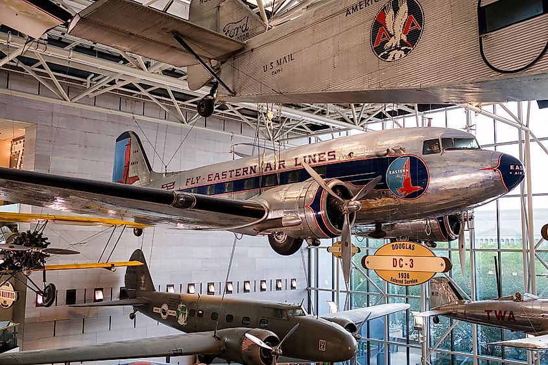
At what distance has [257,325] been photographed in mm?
11086

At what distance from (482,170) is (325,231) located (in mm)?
2388

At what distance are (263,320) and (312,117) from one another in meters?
7.77

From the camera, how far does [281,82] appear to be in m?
5.47

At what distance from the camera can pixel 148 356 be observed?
927 cm

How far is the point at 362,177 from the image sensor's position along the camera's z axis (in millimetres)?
7461

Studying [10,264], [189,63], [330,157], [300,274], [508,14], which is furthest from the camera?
[300,274]

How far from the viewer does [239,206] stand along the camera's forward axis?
666cm

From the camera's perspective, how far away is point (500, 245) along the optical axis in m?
14.9

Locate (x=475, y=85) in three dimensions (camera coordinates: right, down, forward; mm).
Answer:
(1636, -784, 3650)

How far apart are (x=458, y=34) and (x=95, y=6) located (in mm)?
3563

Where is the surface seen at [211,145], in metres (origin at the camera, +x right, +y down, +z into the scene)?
(-2.49, -1.48, 17.97)

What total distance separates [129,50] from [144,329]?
1214 centimetres

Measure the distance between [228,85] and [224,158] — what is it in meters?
12.3

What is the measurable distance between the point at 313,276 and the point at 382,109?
28.6 feet

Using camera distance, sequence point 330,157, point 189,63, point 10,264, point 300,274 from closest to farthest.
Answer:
point 189,63 → point 330,157 → point 10,264 → point 300,274

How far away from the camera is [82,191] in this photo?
17.9ft

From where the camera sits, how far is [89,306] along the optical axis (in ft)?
45.2

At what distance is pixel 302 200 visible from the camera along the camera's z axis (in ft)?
21.1

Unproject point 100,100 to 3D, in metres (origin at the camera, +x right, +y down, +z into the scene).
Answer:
(-5.89, -2.78, 15.30)

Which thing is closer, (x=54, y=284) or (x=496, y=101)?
(x=496, y=101)

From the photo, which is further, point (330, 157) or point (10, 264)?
point (10, 264)
